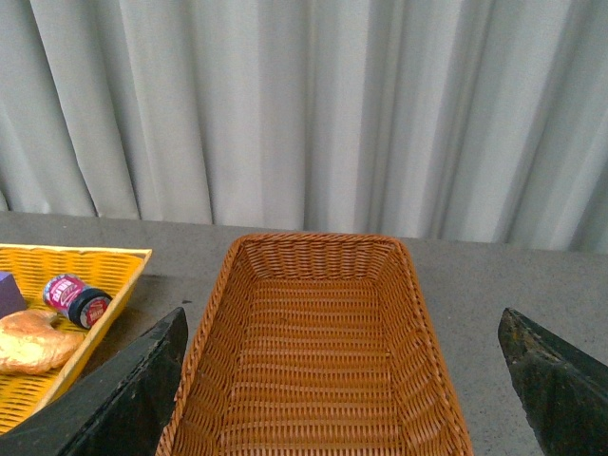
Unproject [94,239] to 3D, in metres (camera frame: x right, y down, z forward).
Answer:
(-0.371, 0.013, 0.665)

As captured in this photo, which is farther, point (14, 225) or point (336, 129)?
point (14, 225)

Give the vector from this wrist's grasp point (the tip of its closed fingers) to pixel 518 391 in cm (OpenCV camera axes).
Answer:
(4.4, 1.6, -0.9)

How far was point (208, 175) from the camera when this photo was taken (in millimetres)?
673

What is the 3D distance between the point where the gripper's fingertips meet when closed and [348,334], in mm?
372

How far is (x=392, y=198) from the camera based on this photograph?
2.250 feet

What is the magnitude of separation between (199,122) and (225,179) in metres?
0.105

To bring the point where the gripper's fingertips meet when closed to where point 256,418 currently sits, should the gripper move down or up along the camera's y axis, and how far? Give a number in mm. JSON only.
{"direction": "down", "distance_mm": 156}

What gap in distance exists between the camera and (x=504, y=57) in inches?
21.40

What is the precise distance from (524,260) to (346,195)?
0.316m

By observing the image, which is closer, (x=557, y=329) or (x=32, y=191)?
(x=557, y=329)

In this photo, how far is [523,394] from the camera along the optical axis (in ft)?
0.290

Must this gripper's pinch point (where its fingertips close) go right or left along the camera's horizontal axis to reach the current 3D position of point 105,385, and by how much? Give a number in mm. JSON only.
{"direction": "left", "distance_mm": 45}

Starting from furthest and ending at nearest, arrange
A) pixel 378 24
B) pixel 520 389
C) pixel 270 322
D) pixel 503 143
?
pixel 503 143 > pixel 378 24 > pixel 270 322 > pixel 520 389

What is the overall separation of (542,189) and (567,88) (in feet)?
0.534

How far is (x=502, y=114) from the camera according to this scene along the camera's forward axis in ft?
1.886

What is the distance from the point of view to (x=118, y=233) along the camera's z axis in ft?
2.248

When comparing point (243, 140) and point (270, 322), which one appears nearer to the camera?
point (270, 322)

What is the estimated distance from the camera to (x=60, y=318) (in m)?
0.471

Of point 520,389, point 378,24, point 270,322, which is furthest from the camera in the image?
point 378,24

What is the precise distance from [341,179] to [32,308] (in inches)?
19.27

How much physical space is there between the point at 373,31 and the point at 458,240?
0.380 metres

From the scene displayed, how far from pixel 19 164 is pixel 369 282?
67.0 cm

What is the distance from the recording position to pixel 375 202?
691 mm

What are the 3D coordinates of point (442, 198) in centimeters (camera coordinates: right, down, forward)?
(24.7, -6.2, 67.7)

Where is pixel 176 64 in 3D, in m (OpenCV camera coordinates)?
(-0.189, -0.248, 0.553)

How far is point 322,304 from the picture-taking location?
19.80 inches
